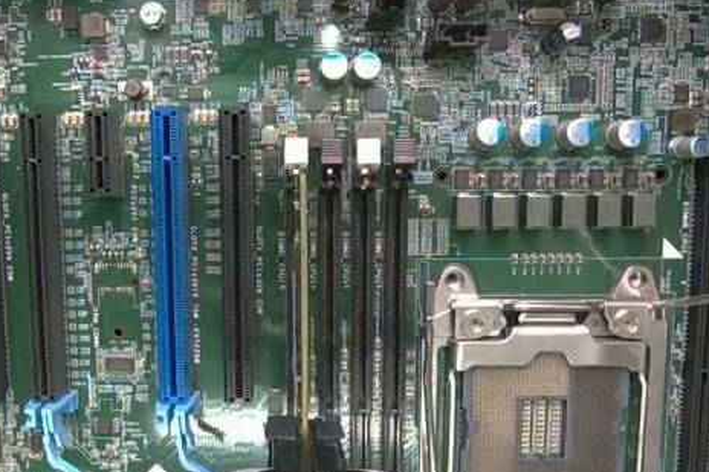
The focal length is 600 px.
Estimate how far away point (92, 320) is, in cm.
19.5
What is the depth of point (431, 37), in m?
0.173
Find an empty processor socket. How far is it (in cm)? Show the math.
Location: (544, 414)
Edges: (428, 401), (665, 407)
Size in pixels = √((665 - 428)² + (407 - 401)²) = 237 px
Actual size ≈ 7.4 cm
Distance = focal length × actual size / size in pixels = 600 × 7.4 / 237 = 18.7 cm
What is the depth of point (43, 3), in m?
0.185
